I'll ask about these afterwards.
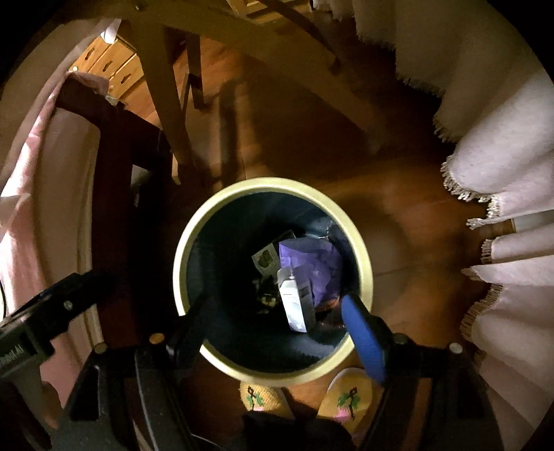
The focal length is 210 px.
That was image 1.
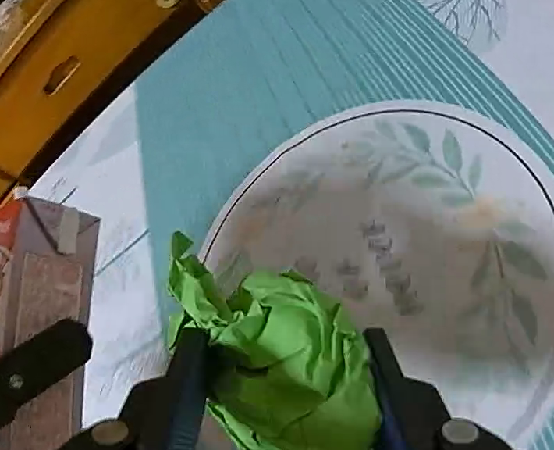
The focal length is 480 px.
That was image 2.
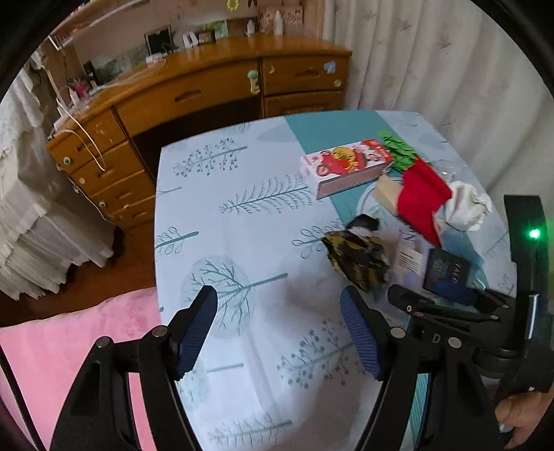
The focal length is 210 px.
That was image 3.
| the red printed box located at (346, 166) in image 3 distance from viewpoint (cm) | 25.9 |
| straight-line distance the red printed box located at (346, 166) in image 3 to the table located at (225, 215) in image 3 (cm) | 17.1 |
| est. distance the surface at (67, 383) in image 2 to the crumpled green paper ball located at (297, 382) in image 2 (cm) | 11.0 |
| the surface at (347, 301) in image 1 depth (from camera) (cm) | 11.0 |
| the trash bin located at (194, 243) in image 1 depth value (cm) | 26.4 |
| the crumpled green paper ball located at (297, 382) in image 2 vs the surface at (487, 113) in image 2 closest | crumpled green paper ball located at (297, 382) in image 2 |
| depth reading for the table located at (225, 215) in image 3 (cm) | 27.5 |
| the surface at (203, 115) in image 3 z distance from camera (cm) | 62.2 |
